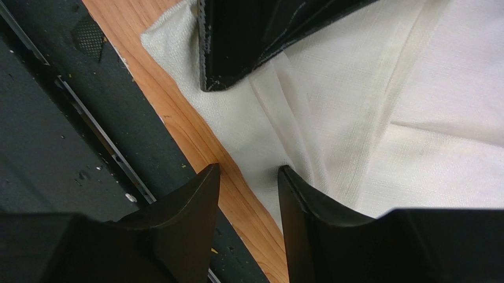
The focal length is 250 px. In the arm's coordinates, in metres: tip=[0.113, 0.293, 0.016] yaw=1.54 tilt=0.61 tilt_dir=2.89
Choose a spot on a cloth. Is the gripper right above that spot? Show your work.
Cloth: at (370, 109)
Spot straight below the gripper: (247, 168)
Error right in the picture: about 0.075 m
Error up in the picture: about 0.032 m
Picture right, in the arm's axes = (cos(yaw), sin(yaw)) = (cos(1.54), sin(1.54)) = (0.031, 1.000)
Picture up, in the arm's axes = (-sin(yaw), cos(yaw)) = (-1.000, 0.031)
Move = error right * picture right + error up * picture up = 0.075 * (0.031, 1.000) + 0.032 * (-1.000, 0.031) = (-0.030, 0.076) m
Goal = tip + move = (0.113, 0.293) + (-0.030, 0.076) = (0.083, 0.369) m
Distance to move = sqrt((-0.030)^2 + 0.076^2) = 0.082 m
Lined up (within 0.02 m)? 0.082 >= 0.02, so no
